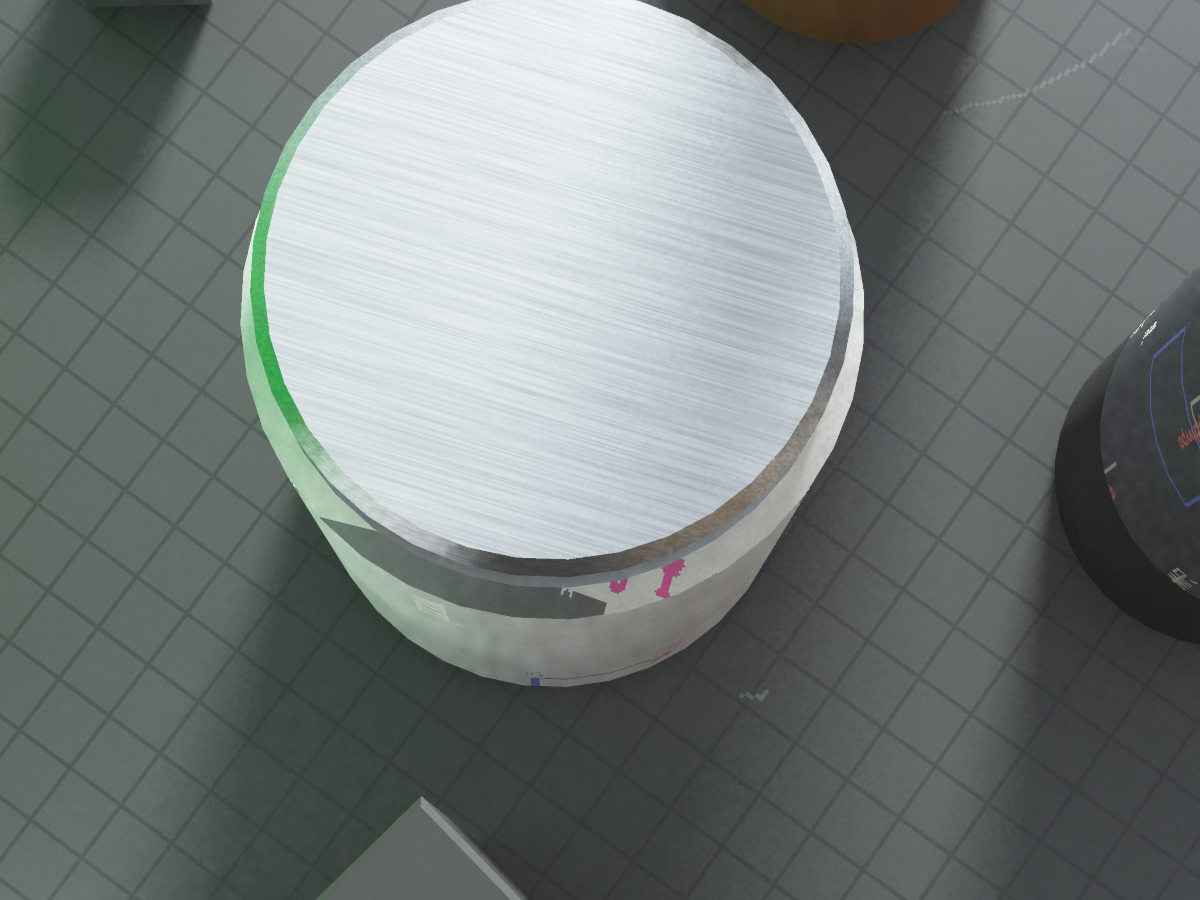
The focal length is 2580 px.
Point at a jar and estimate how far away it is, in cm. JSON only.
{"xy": [552, 330], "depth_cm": 33.0}
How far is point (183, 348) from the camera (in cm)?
46.5
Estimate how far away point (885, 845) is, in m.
0.452
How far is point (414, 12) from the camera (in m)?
0.477
